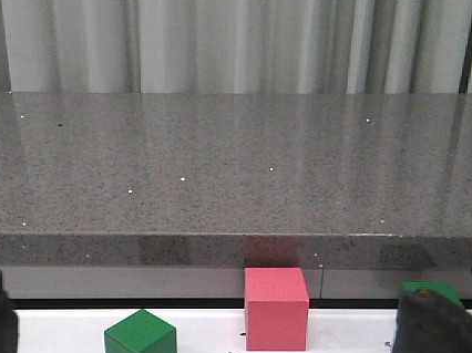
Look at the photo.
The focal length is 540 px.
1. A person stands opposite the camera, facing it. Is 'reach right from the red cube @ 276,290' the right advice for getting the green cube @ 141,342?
Yes
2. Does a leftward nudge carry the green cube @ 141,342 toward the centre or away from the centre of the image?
Away from the centre
